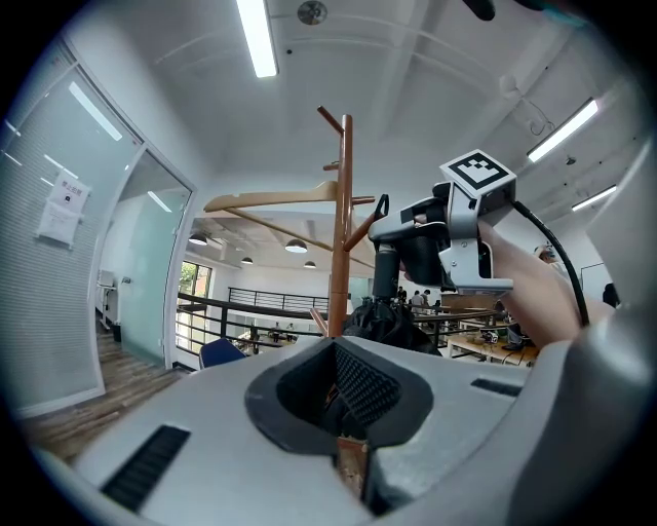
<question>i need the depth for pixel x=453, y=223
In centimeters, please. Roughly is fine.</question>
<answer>It's 13 centimeters away.</answer>
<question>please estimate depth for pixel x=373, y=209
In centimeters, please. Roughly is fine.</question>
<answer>I'd estimate 191 centimeters.</answer>
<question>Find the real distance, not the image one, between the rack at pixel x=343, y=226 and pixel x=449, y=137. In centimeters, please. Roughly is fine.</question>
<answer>They're about 335 centimeters apart.</answer>
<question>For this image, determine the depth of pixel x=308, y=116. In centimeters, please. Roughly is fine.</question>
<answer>182 centimeters.</answer>
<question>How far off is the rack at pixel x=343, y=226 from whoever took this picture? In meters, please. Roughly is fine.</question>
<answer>Depth: 0.29 meters.</answer>
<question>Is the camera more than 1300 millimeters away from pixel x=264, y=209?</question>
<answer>yes</answer>
